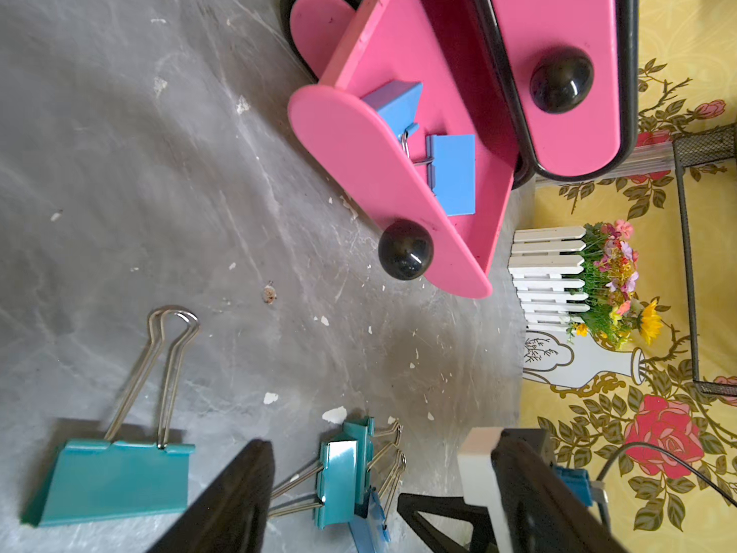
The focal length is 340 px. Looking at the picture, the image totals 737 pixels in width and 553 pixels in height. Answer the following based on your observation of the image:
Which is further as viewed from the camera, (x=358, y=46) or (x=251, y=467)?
(x=358, y=46)

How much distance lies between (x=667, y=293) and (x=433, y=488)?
0.616 meters

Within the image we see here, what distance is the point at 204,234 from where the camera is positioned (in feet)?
0.588

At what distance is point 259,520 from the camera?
0.322 feet

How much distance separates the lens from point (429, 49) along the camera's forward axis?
21.4 centimetres

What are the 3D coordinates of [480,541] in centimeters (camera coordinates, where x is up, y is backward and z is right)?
(-17.1, -23.5, 7.8)

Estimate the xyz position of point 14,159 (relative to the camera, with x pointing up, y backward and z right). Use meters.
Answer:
(0.040, -0.126, -0.128)

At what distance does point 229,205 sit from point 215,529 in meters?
0.152

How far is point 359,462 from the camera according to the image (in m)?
0.252

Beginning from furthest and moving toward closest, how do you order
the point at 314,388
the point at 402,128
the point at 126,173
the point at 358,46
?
the point at 314,388
the point at 402,128
the point at 126,173
the point at 358,46

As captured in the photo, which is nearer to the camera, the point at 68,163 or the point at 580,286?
the point at 68,163

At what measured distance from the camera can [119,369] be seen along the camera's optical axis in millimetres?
151

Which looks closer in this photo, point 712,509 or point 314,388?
point 314,388

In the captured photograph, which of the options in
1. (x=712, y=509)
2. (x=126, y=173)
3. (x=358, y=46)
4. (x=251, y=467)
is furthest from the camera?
(x=712, y=509)

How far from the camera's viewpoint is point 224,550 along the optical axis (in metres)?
0.080

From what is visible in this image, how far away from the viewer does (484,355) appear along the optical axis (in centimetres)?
51.5

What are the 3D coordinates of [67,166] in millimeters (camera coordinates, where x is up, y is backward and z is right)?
(41, -137, -119)

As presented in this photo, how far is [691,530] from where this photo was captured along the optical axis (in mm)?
535

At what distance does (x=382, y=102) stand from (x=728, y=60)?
741 millimetres

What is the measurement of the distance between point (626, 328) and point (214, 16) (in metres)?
0.723

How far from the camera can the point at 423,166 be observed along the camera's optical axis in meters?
0.223

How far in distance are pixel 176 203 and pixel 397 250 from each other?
4.37 inches

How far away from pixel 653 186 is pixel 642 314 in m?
0.331
